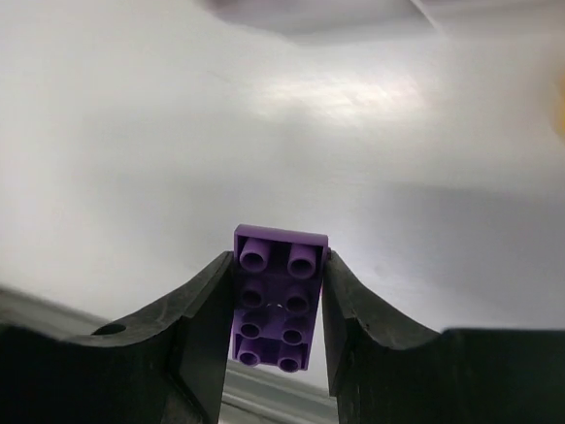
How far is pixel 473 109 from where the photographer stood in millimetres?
199

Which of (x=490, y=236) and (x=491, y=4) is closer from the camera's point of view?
(x=491, y=4)

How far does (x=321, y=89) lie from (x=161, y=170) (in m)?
0.149

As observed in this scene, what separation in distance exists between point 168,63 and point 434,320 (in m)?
0.256

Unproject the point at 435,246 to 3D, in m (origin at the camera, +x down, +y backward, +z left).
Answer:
(0.021, -0.227, -0.092)

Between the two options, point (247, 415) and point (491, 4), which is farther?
point (247, 415)

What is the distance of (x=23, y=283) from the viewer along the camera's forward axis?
0.451 metres

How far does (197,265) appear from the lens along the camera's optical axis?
0.318 meters

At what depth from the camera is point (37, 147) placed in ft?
1.223

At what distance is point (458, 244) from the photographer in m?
0.220

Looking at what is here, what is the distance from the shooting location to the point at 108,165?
33.5cm

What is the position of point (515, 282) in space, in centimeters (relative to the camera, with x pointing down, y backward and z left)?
(4.0, -21.2, -13.3)

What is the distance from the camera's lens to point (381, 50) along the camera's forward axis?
0.696 ft

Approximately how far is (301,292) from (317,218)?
0.128 metres

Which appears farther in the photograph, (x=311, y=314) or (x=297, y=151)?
(x=297, y=151)

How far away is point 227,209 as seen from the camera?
28.9cm

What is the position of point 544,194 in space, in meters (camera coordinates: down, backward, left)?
(-0.009, -0.194, -0.137)

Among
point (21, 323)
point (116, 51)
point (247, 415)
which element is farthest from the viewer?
point (21, 323)

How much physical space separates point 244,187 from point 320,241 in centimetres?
15.6

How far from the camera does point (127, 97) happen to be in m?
0.305

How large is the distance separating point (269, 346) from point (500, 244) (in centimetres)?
14.7

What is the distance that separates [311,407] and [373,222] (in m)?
0.176

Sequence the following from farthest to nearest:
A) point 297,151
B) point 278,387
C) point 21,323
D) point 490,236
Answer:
point 21,323, point 278,387, point 297,151, point 490,236
